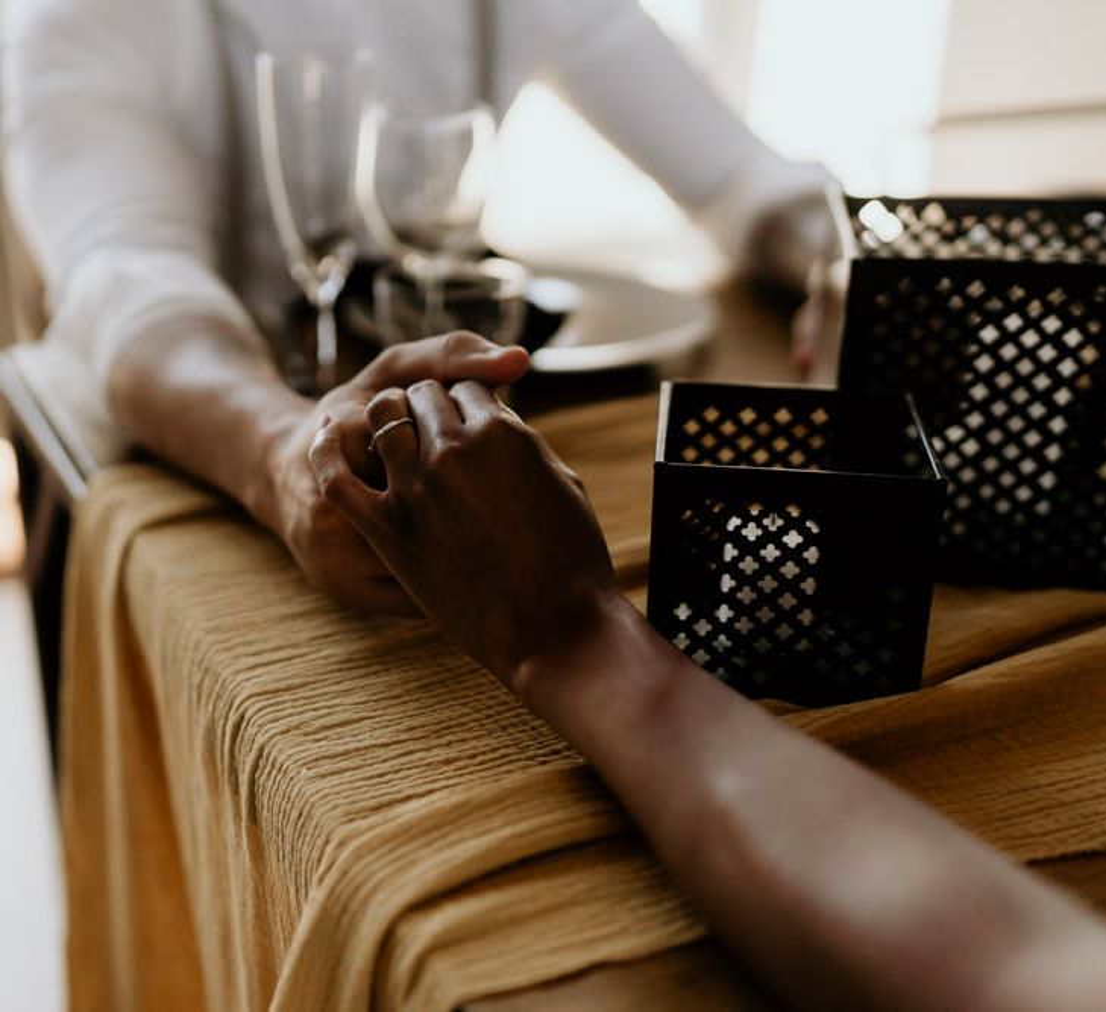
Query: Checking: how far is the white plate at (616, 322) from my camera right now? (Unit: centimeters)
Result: 115.5 centimeters.
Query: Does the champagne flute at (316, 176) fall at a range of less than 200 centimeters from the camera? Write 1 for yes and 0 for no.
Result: 1
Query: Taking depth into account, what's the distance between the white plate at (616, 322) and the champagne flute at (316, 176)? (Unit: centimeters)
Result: 21.0 centimeters.
